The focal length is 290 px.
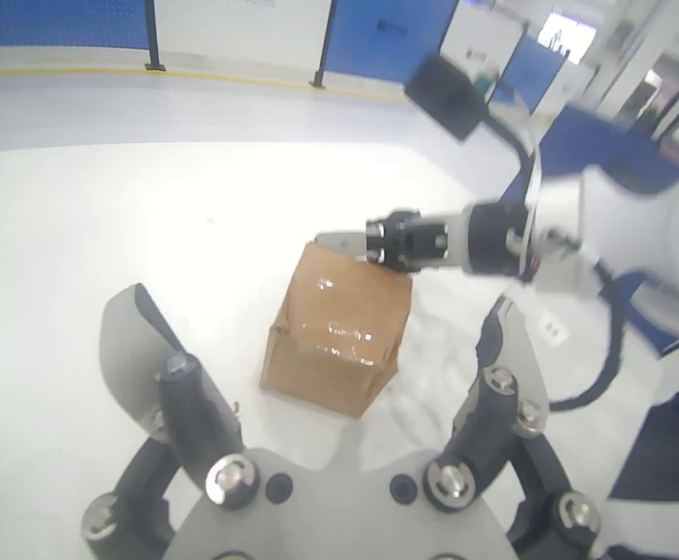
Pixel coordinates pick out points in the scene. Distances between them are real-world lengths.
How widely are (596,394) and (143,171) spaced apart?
0.464 meters

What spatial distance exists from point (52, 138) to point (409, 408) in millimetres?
2115

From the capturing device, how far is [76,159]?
13.23 inches

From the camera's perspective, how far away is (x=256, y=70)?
2606 mm

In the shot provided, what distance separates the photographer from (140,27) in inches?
80.27

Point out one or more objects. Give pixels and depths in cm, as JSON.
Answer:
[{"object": "carton", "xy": [338, 324], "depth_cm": 17.4}]

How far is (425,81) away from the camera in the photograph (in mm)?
186

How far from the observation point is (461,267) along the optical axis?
20.6 cm

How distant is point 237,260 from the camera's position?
0.297 metres

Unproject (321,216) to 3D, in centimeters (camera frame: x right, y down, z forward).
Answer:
(-2.4, -8.2, 38.5)

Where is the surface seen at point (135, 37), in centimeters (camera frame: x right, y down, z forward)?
(-151.3, -180.0, 207.1)

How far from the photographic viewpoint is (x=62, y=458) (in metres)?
0.158

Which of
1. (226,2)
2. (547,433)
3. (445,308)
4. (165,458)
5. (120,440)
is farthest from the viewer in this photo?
(226,2)

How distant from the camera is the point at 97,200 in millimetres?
301

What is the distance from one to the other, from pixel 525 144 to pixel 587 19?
7176 millimetres

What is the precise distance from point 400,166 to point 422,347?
407 mm

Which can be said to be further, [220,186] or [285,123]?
[285,123]

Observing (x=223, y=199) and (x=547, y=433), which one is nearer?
(x=547, y=433)
